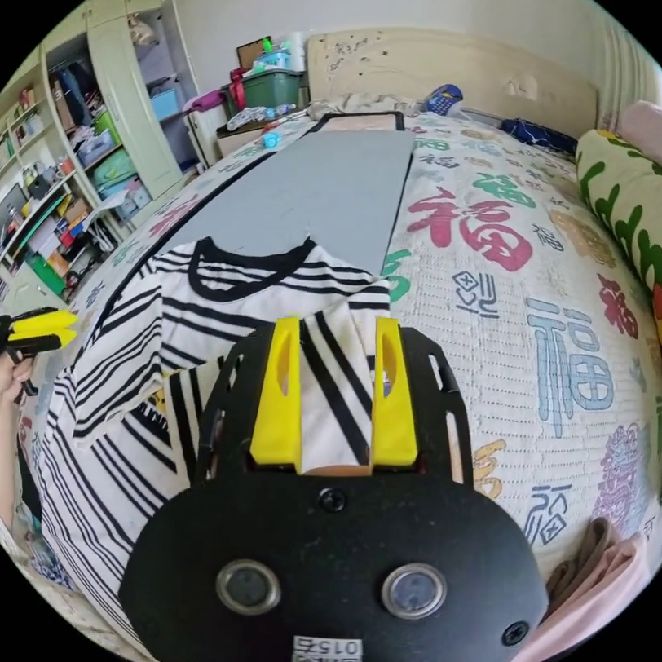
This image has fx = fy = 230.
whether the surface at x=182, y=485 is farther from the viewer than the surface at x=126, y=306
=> No.
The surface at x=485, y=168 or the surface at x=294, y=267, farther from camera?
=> The surface at x=485, y=168.
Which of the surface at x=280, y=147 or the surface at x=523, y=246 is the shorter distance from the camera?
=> The surface at x=523, y=246.
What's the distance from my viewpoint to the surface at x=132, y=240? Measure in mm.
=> 662 mm.
